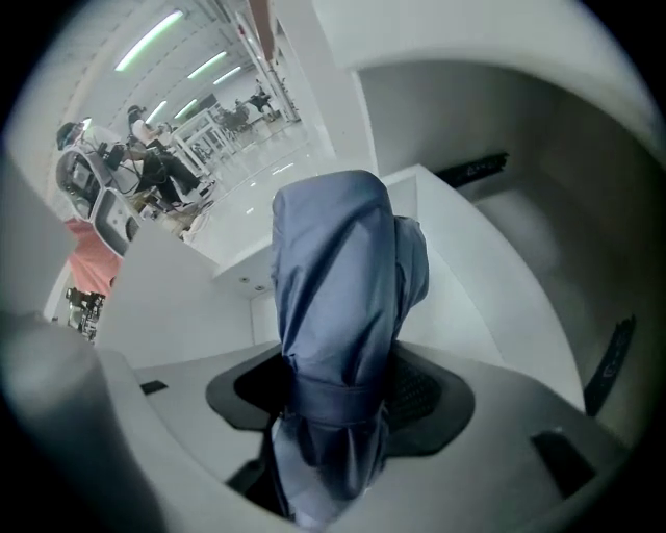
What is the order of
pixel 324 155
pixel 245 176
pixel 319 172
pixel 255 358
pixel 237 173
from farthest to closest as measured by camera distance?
pixel 237 173 > pixel 245 176 > pixel 324 155 > pixel 319 172 > pixel 255 358

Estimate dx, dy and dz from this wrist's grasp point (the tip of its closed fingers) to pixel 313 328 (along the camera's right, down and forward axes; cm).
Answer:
(-0.5, -2.0, -2.6)

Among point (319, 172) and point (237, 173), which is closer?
point (319, 172)

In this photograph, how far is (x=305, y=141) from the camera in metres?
0.905

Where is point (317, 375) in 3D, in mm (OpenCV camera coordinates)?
(-10, 59, 75)

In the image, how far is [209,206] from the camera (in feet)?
2.959

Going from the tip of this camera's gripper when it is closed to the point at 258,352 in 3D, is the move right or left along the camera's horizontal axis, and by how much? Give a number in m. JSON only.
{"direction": "left", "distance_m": 0.037}

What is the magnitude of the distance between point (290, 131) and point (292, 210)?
1778mm

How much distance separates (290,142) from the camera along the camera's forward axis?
100.5cm

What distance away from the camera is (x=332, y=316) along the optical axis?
7.8cm

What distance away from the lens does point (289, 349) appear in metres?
0.082

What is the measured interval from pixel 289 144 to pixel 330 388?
4.530 feet

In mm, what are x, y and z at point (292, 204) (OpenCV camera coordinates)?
(-28, -39, 93)

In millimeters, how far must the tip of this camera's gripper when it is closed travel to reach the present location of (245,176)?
1256

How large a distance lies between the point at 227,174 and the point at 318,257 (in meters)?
1.762

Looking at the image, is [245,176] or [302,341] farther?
[245,176]

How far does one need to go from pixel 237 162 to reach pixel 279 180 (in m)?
1.159

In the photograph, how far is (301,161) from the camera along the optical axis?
72.5 cm

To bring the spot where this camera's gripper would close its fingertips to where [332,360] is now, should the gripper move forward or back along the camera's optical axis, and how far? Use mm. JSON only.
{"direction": "back", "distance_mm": 32}

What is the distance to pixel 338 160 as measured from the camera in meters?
0.605

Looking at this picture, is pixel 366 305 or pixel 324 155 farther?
pixel 324 155

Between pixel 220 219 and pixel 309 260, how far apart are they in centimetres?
92.4

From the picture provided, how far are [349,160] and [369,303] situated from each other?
67.6 centimetres

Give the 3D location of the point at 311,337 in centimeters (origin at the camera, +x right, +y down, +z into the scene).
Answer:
(-1.3, 3.8, 7.9)

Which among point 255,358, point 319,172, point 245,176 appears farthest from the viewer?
point 245,176

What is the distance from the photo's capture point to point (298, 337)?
0.082 m

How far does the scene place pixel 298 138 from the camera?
0.997 metres
